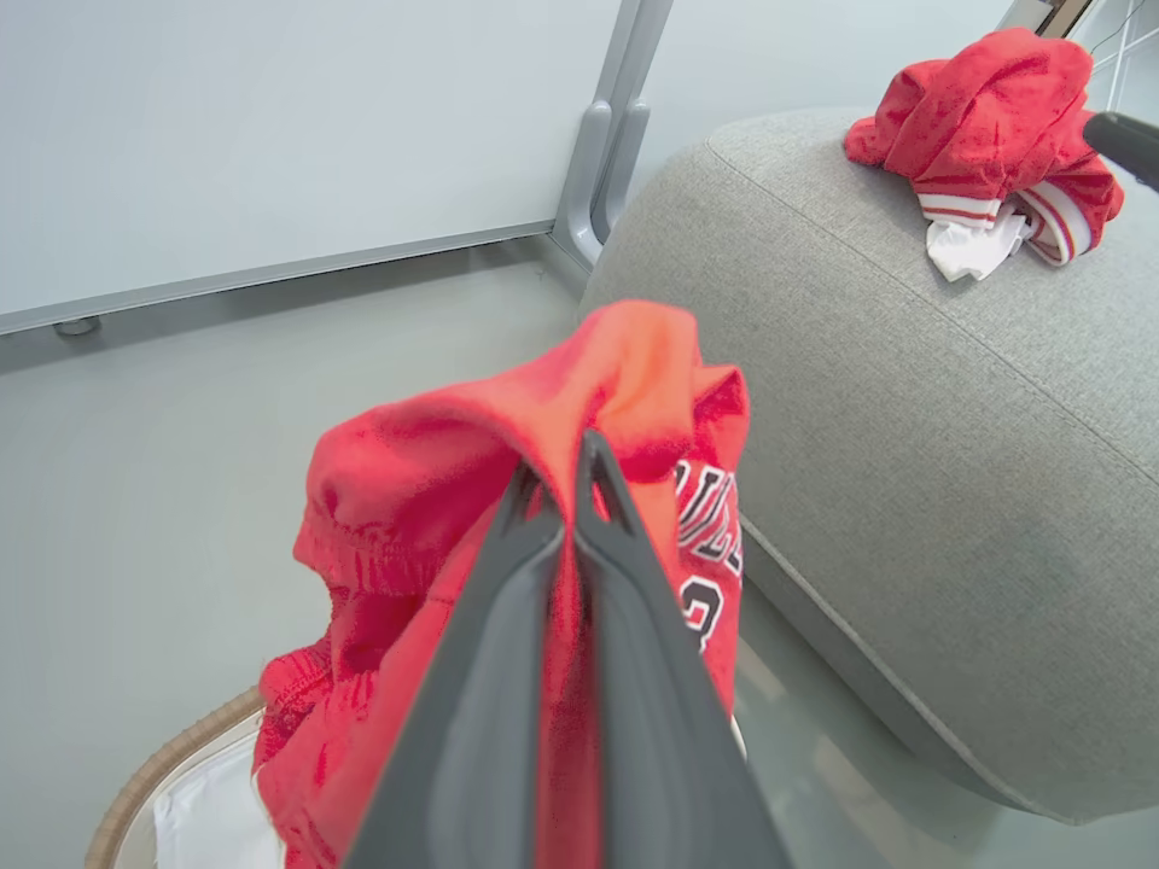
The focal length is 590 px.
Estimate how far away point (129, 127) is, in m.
0.428
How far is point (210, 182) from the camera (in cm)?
49.4
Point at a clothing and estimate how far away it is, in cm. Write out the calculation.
Pixel: (974, 130)
Endpoints: (886, 91), (1108, 169)
Size in pixels = √((1108 - 886)² + (169 - 91)²) = 235 px
True size ≈ 13.8 cm
Distance from the camera = focal length × true size / size in pixels = 590 × 13.8 / 235 = 34.6 cm
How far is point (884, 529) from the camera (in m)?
0.389
